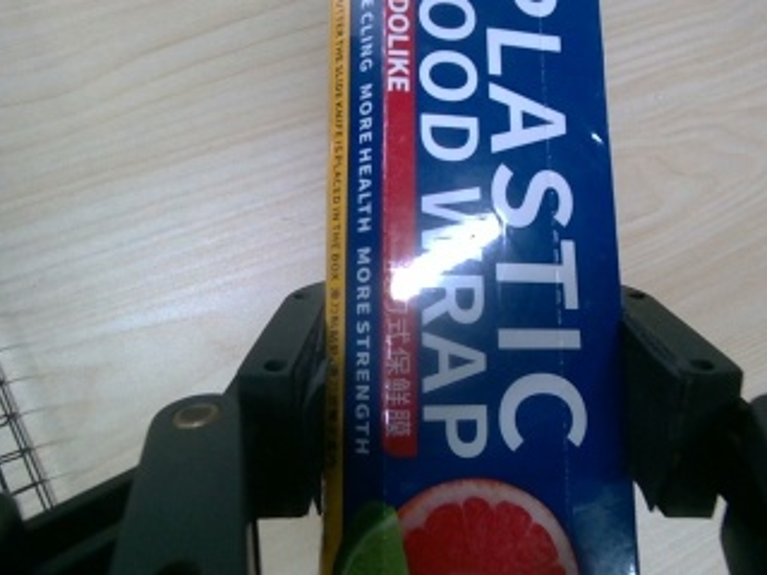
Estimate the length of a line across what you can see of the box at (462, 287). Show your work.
Physical span ~ 4.9 cm
Opposite edges: (329, 287), (619, 287)
Apparent span = 619 - 329 = 290 px
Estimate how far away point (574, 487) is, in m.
0.080
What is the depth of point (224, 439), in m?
0.063
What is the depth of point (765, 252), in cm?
23.8
